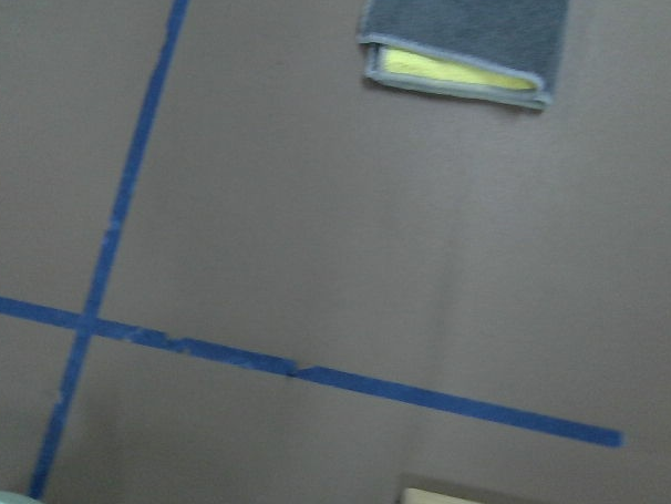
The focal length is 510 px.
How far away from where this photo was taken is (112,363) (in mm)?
311

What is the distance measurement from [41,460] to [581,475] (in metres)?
0.318

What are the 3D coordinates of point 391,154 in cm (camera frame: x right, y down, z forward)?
(3.6, -6.2, 32.6)

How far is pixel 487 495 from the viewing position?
0.984ft

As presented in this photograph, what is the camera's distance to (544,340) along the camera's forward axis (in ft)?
1.021

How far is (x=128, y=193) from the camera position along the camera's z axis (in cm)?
32.4

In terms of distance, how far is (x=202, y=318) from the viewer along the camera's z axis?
0.314m

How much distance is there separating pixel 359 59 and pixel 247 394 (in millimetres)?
225

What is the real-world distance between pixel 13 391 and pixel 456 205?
0.959 feet

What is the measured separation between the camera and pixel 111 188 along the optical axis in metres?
0.325

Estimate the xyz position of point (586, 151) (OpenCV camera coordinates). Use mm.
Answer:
(161, -65, 326)

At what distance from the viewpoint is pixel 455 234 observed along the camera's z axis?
1.049 feet

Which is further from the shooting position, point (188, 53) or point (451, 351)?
point (188, 53)

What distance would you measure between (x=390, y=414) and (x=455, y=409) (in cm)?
3.9

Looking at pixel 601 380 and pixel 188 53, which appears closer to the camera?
pixel 601 380

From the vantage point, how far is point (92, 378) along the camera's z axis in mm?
310

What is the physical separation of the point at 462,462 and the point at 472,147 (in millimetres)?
192

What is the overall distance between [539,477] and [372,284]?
0.150 m

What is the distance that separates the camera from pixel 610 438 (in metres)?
0.304

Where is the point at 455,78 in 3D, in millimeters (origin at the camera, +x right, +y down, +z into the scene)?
(78, -113, 329)
